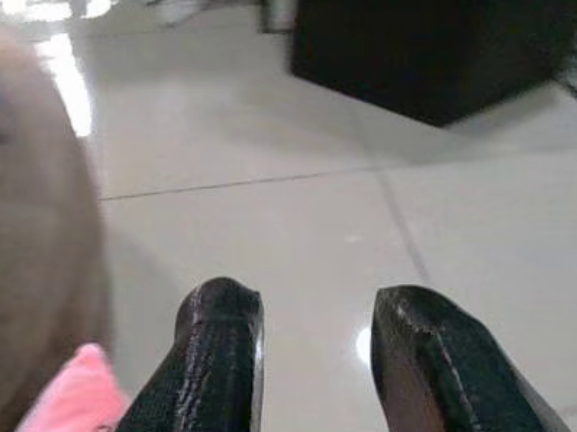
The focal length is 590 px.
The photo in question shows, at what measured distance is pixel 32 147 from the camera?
0.621 metres

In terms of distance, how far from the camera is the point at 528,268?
1.000 m

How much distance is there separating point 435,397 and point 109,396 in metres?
0.475

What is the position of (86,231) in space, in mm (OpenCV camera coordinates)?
(-230, 18, 662)

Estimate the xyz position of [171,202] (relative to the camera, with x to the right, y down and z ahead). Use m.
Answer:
(-0.210, -0.023, 1.056)

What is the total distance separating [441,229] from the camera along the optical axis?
1.046m

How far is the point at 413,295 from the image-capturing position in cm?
9.0

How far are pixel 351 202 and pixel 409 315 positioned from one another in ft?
3.290

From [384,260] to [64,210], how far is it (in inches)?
22.04

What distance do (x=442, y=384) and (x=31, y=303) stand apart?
1.721 feet

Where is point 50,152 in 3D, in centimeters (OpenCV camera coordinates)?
(-25.9, -6.8, 63.7)

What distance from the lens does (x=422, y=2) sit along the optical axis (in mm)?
1057

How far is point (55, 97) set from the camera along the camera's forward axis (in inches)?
28.48

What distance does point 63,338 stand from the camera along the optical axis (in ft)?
1.917

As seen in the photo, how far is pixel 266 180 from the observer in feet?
3.625

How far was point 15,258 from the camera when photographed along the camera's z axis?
0.526m
